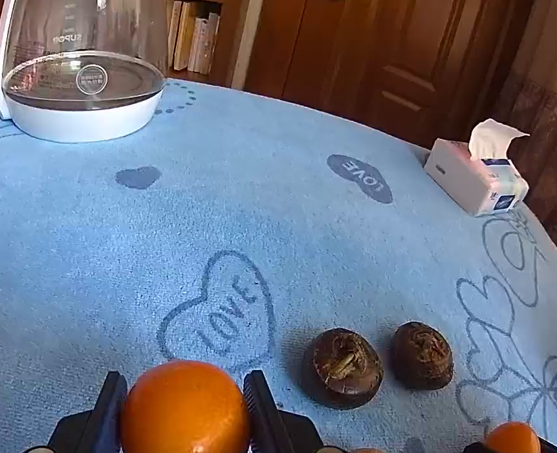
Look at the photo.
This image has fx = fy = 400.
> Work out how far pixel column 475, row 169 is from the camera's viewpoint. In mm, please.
about 408 mm
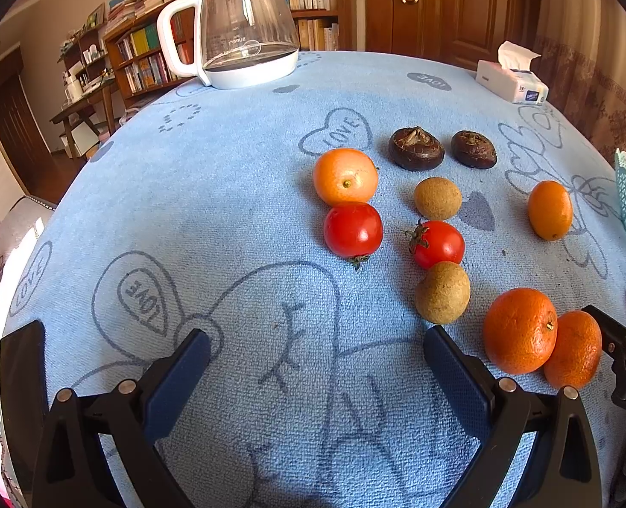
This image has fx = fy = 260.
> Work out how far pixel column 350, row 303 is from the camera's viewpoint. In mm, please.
about 119 mm
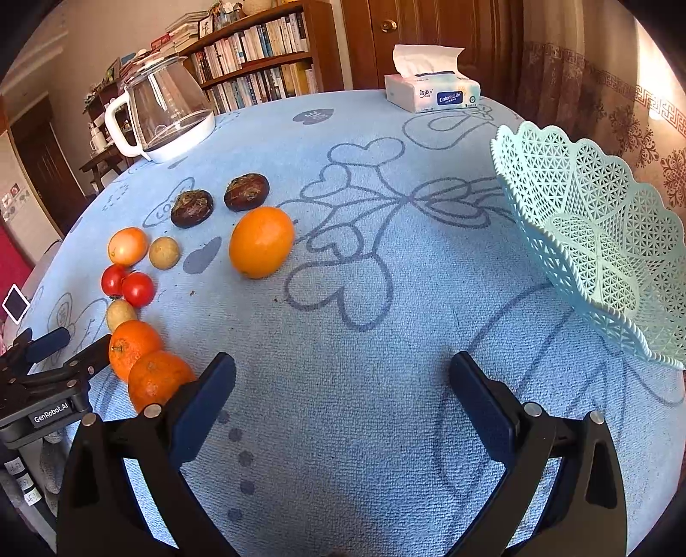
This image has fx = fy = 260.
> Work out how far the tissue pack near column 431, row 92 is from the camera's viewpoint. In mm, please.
about 283 mm
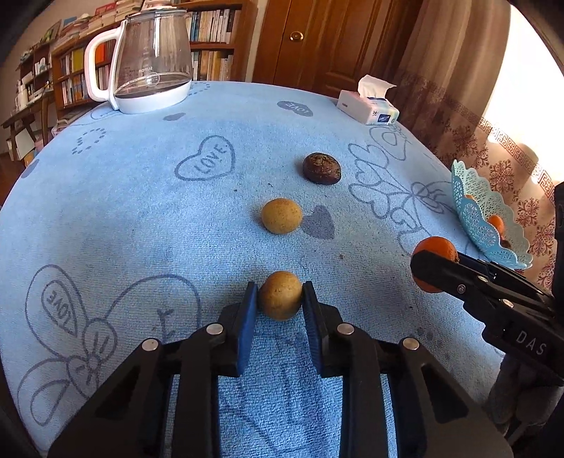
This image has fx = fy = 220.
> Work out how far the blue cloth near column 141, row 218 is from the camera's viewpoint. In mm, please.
about 142 mm
